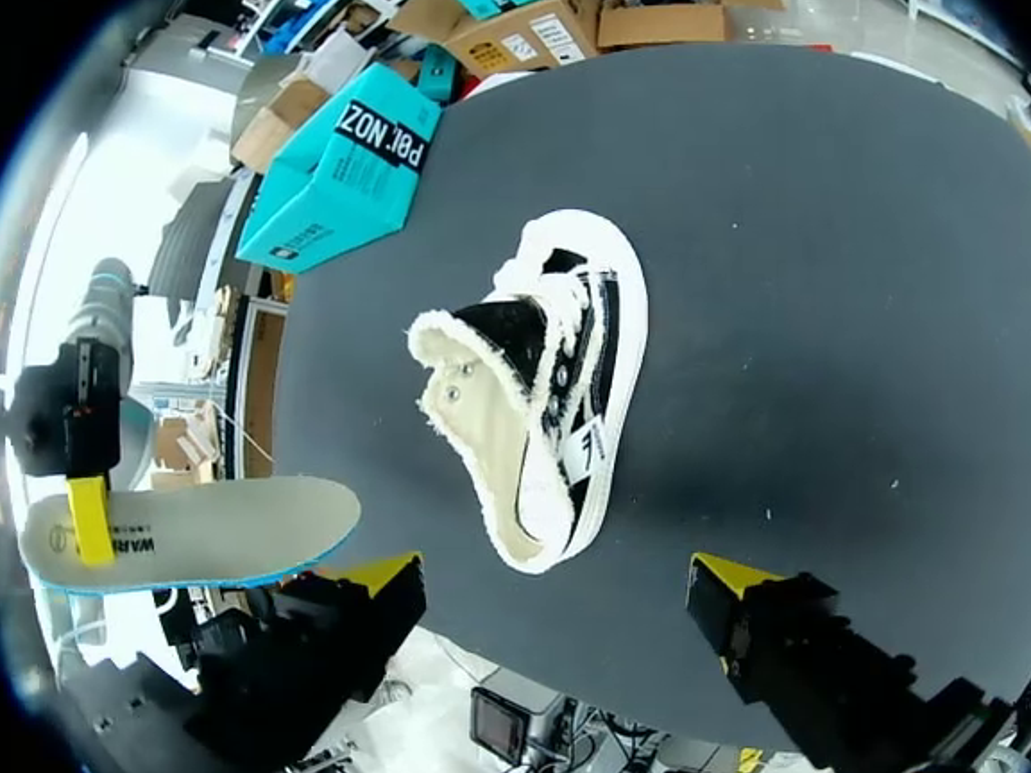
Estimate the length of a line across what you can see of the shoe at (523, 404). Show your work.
Physical span ≈ 14.7 cm
Edge pixels: (450, 443), (644, 340)
Span in the image = √((644 − 450)² + (443 − 340)²) = 220 px
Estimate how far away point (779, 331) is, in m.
0.216
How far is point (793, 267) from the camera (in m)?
0.210
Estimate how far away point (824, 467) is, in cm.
19.8
